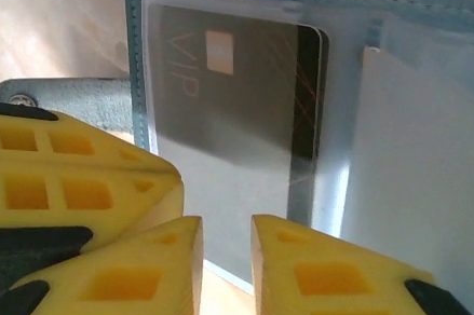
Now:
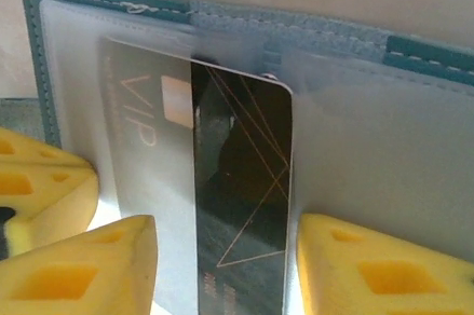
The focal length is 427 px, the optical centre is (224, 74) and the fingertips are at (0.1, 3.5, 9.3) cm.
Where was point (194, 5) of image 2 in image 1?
out of view
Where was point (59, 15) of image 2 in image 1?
out of view
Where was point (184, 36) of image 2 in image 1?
[287, 12]
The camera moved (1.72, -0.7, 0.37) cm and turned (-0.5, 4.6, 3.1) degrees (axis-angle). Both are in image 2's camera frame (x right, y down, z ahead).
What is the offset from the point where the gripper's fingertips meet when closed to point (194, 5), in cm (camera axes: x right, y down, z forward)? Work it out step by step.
Match in image 1: out of view, so can't triangulate
Estimated depth ~ 9.2 cm
Right of the camera = (x - centre x) * depth / focal length = (194 - 224) * 9.2 / 427 = -0.6 cm
Down from the camera = (y - centre y) * depth / focal length = (5 - 74) * 9.2 / 427 = -1.5 cm
Offset = (right, down, depth) - fingertips = (-0.6, -1.5, 9.2) - (0.1, 3.5, 9.3) = (-0.7, -5.0, -0.1) cm
Would closing now pinch that exact spot? no
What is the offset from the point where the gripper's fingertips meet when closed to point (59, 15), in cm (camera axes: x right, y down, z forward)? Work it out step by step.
Match in image 1: out of view, so can't triangulate
Estimated depth ~ 11.1 cm
Right of the camera = (x - centre x) * depth / focal length = (59 - 224) * 11.1 / 427 = -4.3 cm
Down from the camera = (y - centre y) * depth / focal length = (15 - 74) * 11.1 / 427 = -1.5 cm
Offset = (right, down, depth) - fingertips = (-4.3, -1.5, 11.1) - (0.1, 3.5, 9.3) = (-4.4, -5.0, 1.8) cm
Would closing now pinch that exact spot? no
